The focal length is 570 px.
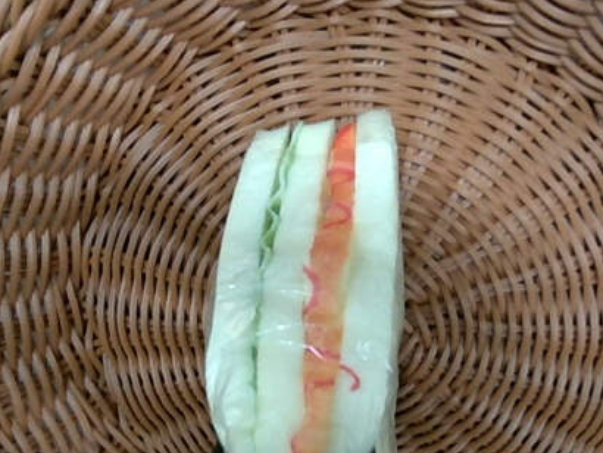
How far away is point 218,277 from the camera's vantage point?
0.151m

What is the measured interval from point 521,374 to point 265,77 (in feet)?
0.467

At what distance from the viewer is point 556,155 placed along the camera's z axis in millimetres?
193

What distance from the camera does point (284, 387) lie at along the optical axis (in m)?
0.132

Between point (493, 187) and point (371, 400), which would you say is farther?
point (493, 187)

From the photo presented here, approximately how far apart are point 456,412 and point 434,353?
0.082ft

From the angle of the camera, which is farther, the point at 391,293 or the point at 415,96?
the point at 415,96

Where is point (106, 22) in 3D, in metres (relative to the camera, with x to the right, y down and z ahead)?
(-0.059, -0.062, 0.185)

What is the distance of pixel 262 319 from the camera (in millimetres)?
140

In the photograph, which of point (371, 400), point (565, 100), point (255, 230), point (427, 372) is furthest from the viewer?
point (427, 372)

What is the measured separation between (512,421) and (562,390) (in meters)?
0.022

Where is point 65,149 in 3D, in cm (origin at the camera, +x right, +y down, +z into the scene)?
(-8.1, -2.6, 20.6)

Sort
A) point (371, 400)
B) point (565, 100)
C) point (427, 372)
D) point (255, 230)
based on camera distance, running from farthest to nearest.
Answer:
1. point (427, 372)
2. point (565, 100)
3. point (255, 230)
4. point (371, 400)

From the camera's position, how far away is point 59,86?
19.1 centimetres

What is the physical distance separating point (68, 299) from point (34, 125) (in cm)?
7.0

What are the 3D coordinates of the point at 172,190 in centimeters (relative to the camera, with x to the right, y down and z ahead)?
(-4.7, -1.3, 21.8)

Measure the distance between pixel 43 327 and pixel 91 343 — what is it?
0.020 meters

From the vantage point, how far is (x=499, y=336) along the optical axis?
8.06 inches

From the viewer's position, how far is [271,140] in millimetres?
175

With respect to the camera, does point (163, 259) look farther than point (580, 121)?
Yes

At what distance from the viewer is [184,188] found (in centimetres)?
21.8

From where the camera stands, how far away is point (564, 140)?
192 millimetres

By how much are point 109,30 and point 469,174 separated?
0.413ft
